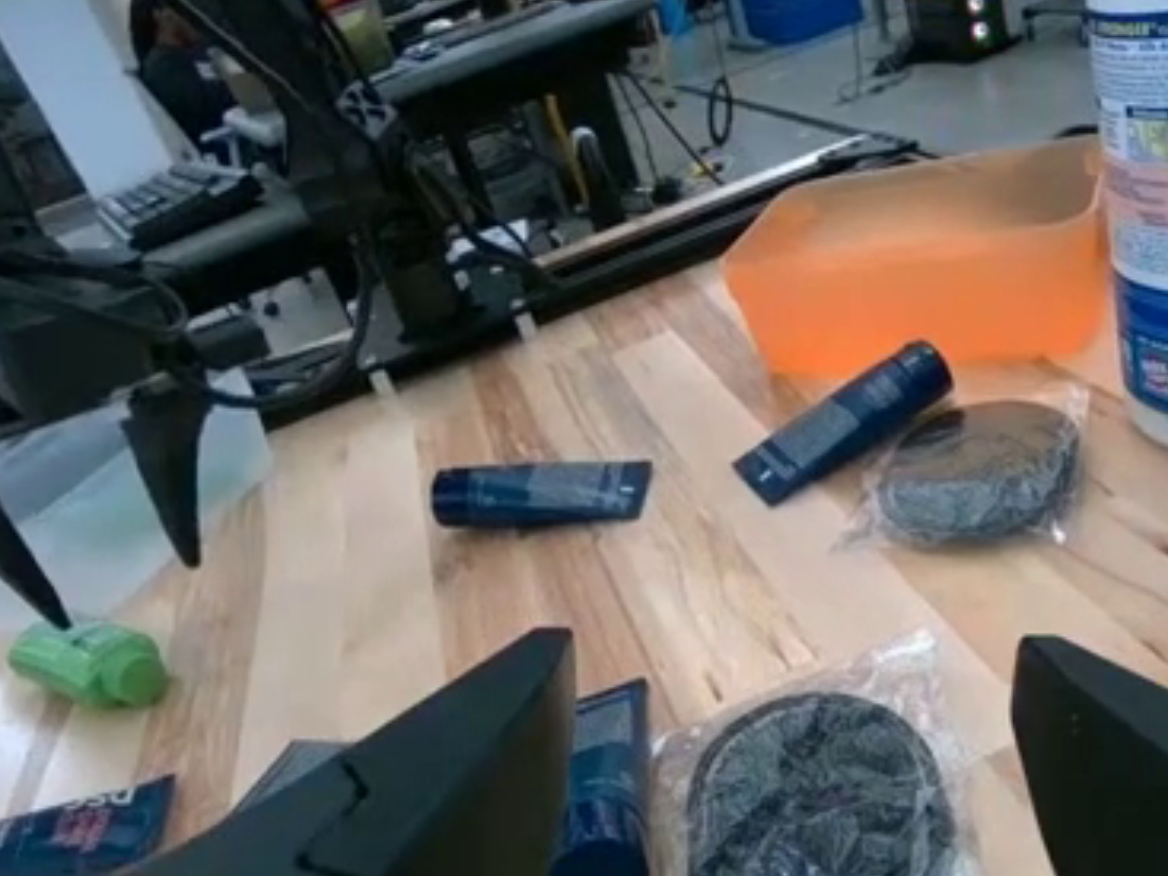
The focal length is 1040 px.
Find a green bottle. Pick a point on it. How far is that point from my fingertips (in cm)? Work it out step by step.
Where the fingertips would meet: at (799, 677), depth ≈ 10.9 cm
Green bottle: at (93, 664), depth ≈ 45.8 cm
Ahead = object depth - fingertip depth = 45.8 - 10.9 = 34.9 cm
Right of the fingertips ≈ -27.9 cm
Down from the fingertips ≈ 5.4 cm
Straight-line distance = √(ahead² + right² + down²) = √(34.9² + (-27.9)² + 5.4²) = 45.0 cm
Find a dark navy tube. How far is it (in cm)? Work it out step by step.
Location: (870, 409)
Edges: (752, 487), (943, 360)
Span in pixels = √((943 - 752)² + (487 - 360)²) = 229 px
Real span ≈ 10.3 cm
Depth = focal length × real span / span in pixels = 1040 × 10.3 / 229 = 46.8 cm
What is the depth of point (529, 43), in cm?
123.0
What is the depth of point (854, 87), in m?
4.322
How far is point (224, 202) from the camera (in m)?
1.190
